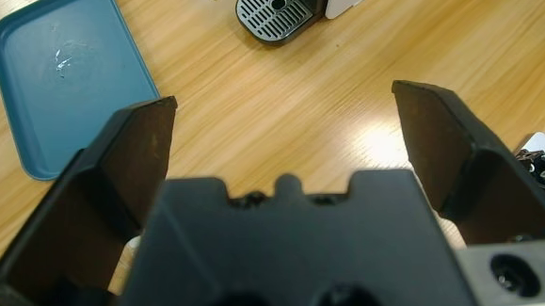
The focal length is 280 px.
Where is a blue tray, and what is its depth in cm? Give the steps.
Location: (71, 67)
Edges: (6, 108), (136, 46)
Span in the image = √((136 - 6)² + (108 - 46)²) = 144 px
Real span ≈ 17.2 cm
Depth = focal length · real span / span in the image = 280 · 17.2 / 144 = 33.4 cm
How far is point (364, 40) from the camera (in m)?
0.370
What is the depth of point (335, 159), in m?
0.331
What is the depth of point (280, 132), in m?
0.339
